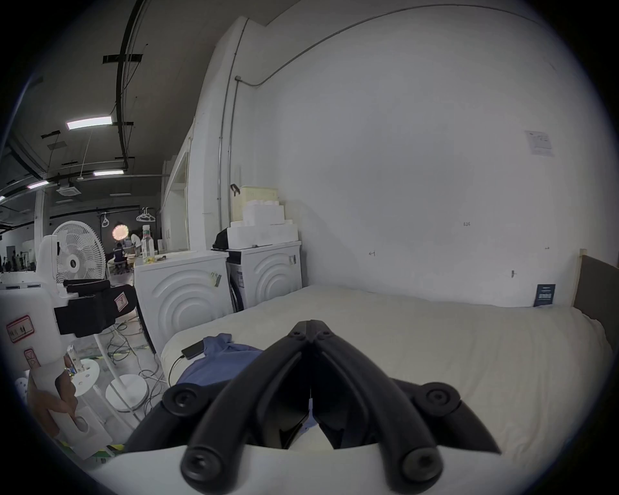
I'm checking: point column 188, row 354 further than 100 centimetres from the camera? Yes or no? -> no
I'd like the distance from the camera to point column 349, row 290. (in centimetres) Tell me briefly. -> The distance from the camera to point column 349, row 290 is 122.9 centimetres.
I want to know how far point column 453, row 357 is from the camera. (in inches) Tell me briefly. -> The distance between the lens and point column 453, row 357 is 16.4 inches.
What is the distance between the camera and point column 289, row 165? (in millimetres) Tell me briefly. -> From where the picture was taken, point column 289, row 165 is about 1704 millimetres away.
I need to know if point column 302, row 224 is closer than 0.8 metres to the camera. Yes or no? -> no
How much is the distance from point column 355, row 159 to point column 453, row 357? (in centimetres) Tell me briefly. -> The Euclidean distance from point column 355, row 159 to point column 453, row 357 measures 133.1 centimetres.
